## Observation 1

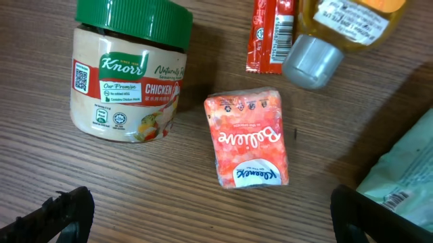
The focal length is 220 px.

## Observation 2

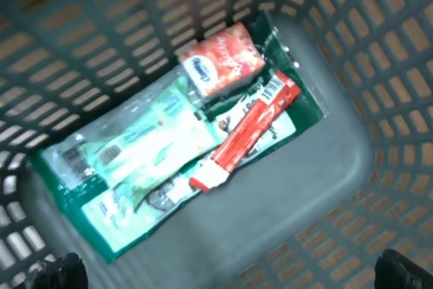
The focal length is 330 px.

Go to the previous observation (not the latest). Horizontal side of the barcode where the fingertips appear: left
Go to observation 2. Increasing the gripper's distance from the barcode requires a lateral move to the right.
